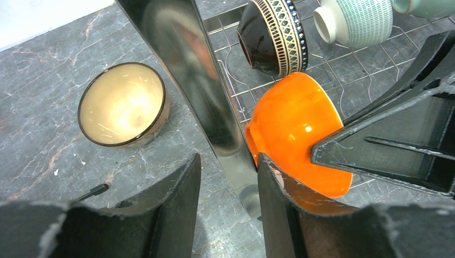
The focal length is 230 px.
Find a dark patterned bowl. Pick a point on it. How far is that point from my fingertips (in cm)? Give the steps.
Where the fingertips would meet: pixel (228, 158), depth ~ 14.9 cm
Dark patterned bowl: pixel (270, 34), depth ~ 24.8 cm
Forward = object depth - fingertip depth = 24.8 - 14.9 = 9.9 cm
Right of the fingertips ~ 4.4 cm
Down from the fingertips ~ -12.0 cm
Total distance = sqrt(forward**2 + right**2 + down**2) = sqrt(9.9**2 + 4.4**2 + (-12.0)**2) = 16.2 cm
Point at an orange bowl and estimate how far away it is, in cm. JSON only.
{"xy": [296, 118], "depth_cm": 17.1}
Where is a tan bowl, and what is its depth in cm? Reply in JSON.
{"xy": [124, 108], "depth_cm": 36.7}
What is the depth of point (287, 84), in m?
0.19
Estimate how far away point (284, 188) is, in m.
0.09
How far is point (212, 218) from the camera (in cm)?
31.3
